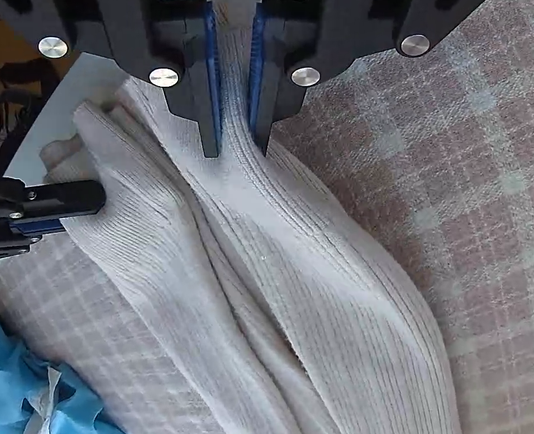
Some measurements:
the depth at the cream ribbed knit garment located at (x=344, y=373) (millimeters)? It's about 173 mm away.
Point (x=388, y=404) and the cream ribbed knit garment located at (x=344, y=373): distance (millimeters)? ~34 mm
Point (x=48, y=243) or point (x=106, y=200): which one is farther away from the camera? Point (x=48, y=243) is the farther one.
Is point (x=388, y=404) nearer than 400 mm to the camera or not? Yes.
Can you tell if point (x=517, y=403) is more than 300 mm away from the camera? No.
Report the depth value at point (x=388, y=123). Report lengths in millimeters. Depth: 161 mm.
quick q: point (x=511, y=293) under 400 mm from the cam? Yes.
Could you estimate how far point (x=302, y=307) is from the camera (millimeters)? Looks like 172 mm.
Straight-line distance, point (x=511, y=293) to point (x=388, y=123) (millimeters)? Somewhere around 112 mm.
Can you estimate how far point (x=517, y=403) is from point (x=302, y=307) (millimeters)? About 166 mm apart.
